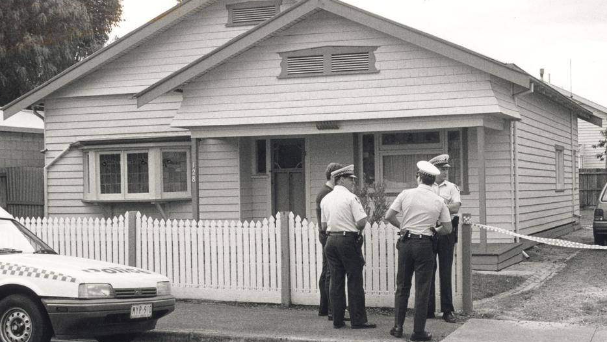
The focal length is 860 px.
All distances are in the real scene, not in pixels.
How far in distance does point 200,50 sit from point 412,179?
5353mm

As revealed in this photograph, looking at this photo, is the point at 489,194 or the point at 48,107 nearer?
the point at 489,194

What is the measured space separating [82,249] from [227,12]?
7194 mm

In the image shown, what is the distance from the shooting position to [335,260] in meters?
9.43

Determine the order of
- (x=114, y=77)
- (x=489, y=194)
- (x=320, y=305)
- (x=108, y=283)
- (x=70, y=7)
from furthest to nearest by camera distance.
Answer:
(x=70, y=7), (x=114, y=77), (x=489, y=194), (x=320, y=305), (x=108, y=283)

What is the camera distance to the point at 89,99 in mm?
18371

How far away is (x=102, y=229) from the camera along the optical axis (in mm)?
12311

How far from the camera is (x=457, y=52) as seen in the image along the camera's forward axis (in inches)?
550

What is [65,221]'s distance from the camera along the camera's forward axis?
12709mm

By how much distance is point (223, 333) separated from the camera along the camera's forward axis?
30.1 feet

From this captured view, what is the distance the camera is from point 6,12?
38410mm

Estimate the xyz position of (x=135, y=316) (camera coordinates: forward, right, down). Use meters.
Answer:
(8.30, -1.62, 1.41)

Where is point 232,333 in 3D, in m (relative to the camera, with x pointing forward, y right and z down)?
(9.21, -0.76, 1.74)

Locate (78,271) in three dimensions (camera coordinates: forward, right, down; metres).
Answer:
(8.21, -2.14, 0.96)

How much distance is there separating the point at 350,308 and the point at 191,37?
33.0ft

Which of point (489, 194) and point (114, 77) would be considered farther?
point (114, 77)

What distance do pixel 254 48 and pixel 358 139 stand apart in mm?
2605

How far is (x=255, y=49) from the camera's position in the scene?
15.5 meters

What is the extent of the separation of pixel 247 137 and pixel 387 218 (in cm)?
872

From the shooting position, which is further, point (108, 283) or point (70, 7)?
point (70, 7)

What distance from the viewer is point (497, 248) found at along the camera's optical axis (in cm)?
1460

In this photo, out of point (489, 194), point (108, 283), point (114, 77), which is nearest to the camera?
point (108, 283)

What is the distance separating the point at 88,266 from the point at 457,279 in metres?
4.33
